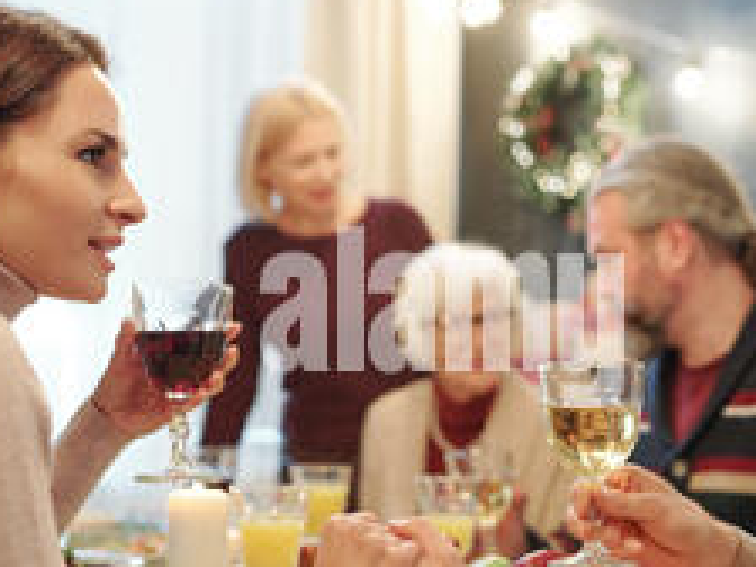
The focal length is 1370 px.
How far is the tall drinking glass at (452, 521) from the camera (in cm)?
220.5
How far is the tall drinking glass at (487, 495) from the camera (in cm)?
233.4
